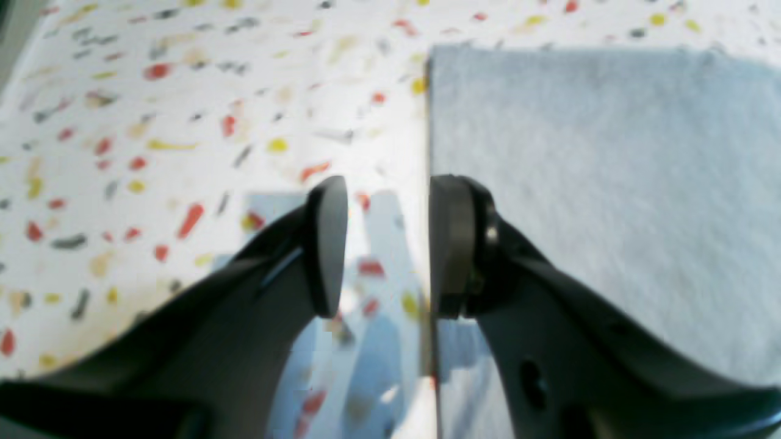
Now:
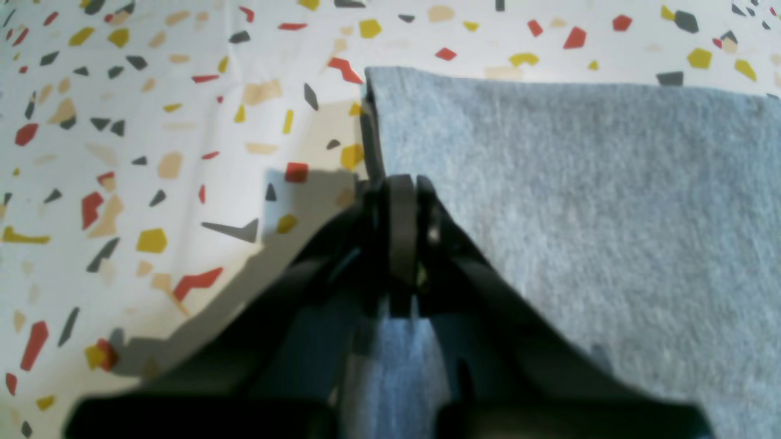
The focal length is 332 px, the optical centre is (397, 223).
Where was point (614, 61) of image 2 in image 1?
[599, 21]
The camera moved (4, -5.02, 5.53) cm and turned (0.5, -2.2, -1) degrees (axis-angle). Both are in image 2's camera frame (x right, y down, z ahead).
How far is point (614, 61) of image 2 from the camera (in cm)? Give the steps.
Match in image 1: (599, 21)
Lens distortion: small
With the camera's turn undone = (599, 21) rotated by (-0.5, 2.2, 1) degrees = (619, 24)
Parallax in y = 24 - 61 = -37 px
Pixels from centre = 24 - 223 = -199 px
Depth = (focal length · move down - pixels from centre · move ahead) / parallax = (332 · (-5.02) - (-199) · 5.53) / (-37) = (-1666.64 - (-1100.47)) / (-37) = -566.17 / (-37) = 15.3 cm
